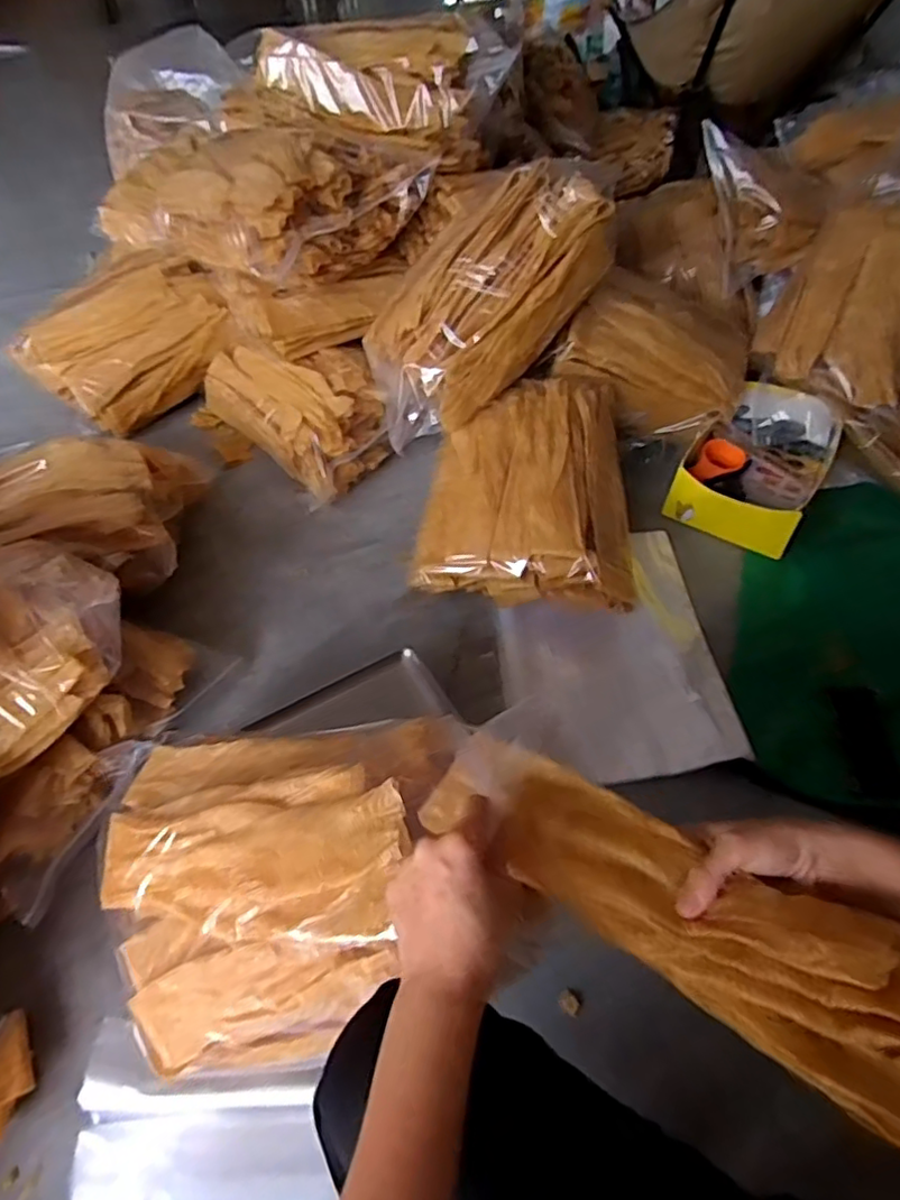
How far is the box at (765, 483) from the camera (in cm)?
124.3
